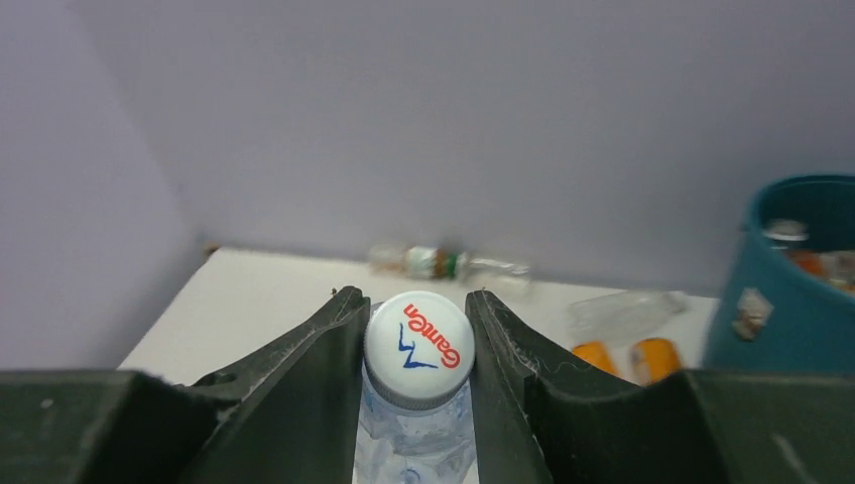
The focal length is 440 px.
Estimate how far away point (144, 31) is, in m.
0.65
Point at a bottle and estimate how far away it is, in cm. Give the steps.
Pixel: (615, 318)
Opposite edges: (569, 330), (687, 304)
Size in pixels = sqrt((687 - 569)^2 + (330 - 304)^2) = 121 px
Actual size: about 20.0 cm
Depth = focal length * actual size / size in pixels = 440 * 20.0 / 121 = 72.7 cm
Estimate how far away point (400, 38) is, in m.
0.59
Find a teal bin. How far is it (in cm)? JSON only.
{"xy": [781, 330], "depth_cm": 44.9}
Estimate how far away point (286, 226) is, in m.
0.87
